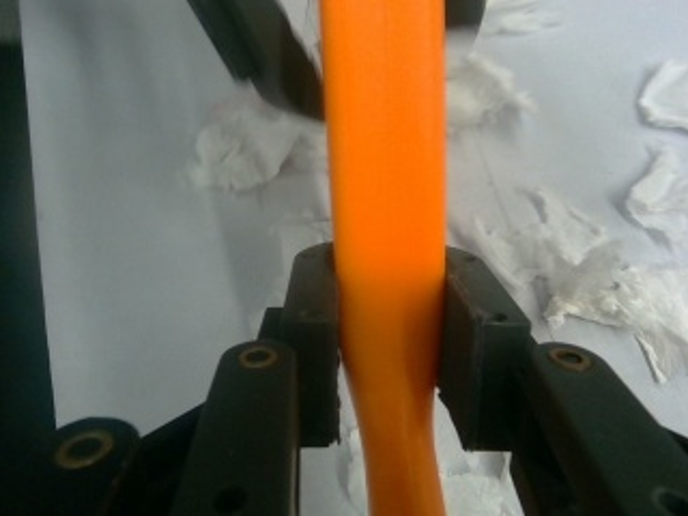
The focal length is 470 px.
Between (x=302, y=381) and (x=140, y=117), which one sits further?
(x=140, y=117)

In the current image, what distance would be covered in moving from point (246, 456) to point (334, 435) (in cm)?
3.0

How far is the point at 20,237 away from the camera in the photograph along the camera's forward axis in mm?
214

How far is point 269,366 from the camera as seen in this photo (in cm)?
6.9

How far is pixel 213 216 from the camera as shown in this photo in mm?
206

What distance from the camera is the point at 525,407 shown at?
0.073m

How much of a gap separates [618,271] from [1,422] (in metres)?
0.257

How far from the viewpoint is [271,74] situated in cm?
11.2

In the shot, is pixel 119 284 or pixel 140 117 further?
pixel 140 117

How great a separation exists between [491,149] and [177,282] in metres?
0.154

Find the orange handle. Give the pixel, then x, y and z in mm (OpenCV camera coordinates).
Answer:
[383, 162], at (7, -17, 82)

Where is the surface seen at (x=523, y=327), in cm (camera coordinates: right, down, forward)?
(2.8, 1.1, 7.4)

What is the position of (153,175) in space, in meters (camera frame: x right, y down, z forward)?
(-0.086, -0.038, 0.211)

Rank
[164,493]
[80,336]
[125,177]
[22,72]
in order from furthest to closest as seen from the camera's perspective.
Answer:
1. [22,72]
2. [125,177]
3. [80,336]
4. [164,493]

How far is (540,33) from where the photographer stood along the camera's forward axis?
23.9cm

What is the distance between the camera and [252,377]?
0.066 metres

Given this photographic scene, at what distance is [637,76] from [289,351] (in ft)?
0.810

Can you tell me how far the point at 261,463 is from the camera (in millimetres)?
51
